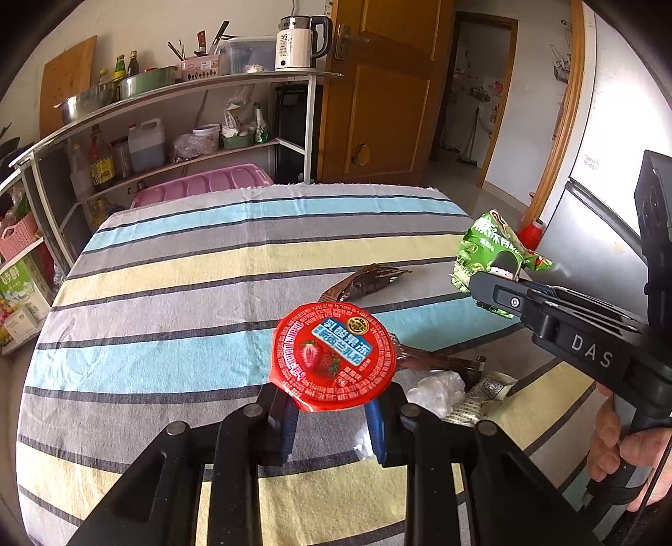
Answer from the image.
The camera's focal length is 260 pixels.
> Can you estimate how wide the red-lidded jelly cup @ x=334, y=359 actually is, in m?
The red-lidded jelly cup @ x=334, y=359: about 0.044 m.
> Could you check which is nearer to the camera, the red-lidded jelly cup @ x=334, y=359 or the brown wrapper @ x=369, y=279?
That would be the red-lidded jelly cup.
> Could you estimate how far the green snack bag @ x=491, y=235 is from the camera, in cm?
Roughly 14.3 cm.
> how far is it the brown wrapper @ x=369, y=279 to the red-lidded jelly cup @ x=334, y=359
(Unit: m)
Looks like 0.127 m.
